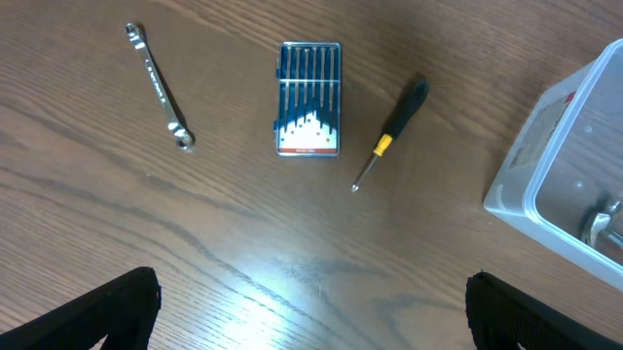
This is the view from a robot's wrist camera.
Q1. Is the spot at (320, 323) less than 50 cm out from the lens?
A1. Yes

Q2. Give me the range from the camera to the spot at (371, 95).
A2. The depth of the spot at (371, 95) is 37.0 cm.

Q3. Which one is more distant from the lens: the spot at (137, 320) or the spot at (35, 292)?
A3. For the spot at (137, 320) versus the spot at (35, 292), the deeper object is the spot at (35, 292).

